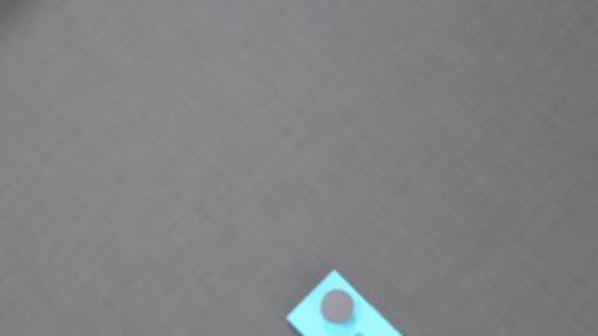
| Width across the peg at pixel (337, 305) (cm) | 2.1 centimetres |
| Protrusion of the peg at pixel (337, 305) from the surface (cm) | 1.4 centimetres |
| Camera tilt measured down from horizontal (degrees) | 74 deg |
